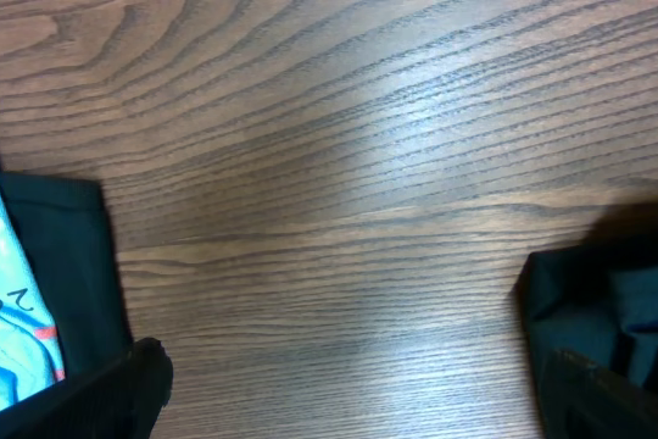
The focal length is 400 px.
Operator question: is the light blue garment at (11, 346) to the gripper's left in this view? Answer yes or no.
yes
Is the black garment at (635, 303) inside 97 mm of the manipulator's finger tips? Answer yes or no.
no
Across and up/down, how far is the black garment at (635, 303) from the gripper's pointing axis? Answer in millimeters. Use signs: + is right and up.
(150, -60)
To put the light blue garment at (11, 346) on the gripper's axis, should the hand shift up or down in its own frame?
down
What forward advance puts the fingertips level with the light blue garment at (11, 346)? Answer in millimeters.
88
